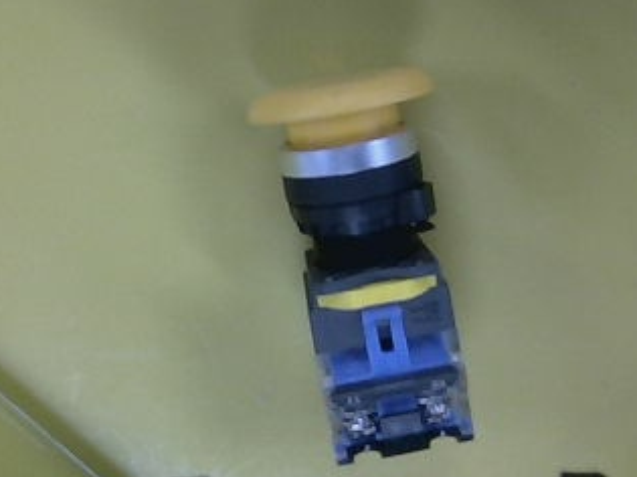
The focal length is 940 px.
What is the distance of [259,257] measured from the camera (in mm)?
220

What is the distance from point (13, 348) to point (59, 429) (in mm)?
22

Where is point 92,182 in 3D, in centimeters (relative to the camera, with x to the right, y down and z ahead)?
(-5.2, -1.3, 21.4)

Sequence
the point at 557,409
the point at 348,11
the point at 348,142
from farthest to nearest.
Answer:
1. the point at 557,409
2. the point at 348,11
3. the point at 348,142

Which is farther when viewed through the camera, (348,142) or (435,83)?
(435,83)

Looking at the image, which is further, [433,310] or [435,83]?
[435,83]

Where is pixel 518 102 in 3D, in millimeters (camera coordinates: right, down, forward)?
(46, -32, 216)

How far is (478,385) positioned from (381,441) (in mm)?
44

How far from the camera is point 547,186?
0.723 ft

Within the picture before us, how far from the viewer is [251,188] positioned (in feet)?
0.711

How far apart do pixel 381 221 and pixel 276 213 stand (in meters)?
0.038

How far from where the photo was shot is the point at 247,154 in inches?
8.46

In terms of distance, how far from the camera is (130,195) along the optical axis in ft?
0.706

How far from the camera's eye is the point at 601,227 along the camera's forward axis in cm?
22.3

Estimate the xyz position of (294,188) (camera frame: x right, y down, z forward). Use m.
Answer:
(-0.005, -0.010, 0.190)

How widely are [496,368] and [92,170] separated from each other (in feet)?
0.350

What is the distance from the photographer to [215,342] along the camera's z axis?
0.734 feet

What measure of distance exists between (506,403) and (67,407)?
0.345 ft

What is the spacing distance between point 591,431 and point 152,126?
0.423 ft

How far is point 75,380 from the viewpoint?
22.4 centimetres

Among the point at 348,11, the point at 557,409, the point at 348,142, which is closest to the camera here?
the point at 348,142

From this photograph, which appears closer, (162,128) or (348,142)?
(348,142)

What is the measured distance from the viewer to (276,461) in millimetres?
231
